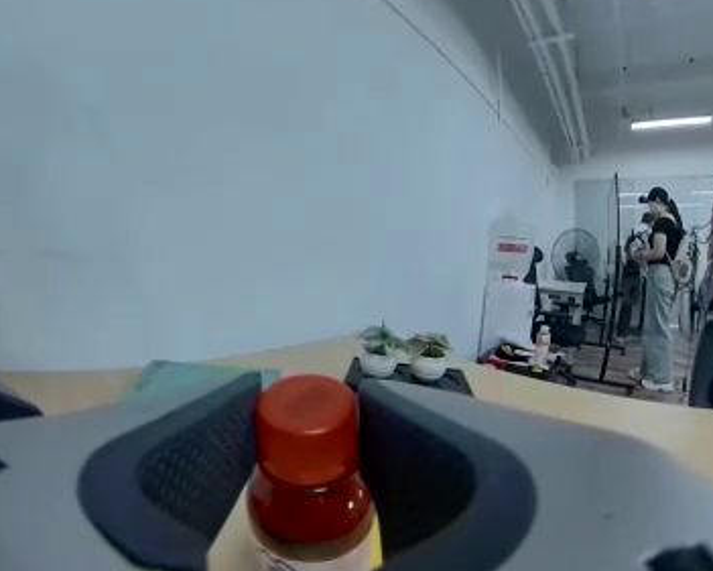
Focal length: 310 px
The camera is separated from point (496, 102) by 89 in.
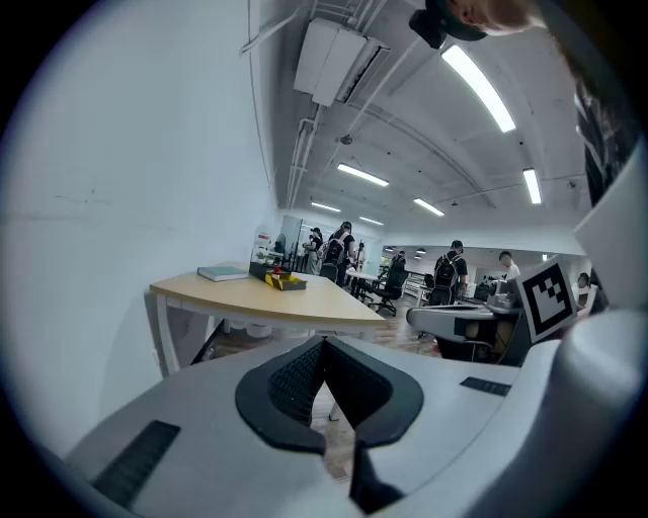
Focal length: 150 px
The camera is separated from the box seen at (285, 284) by 33 in.
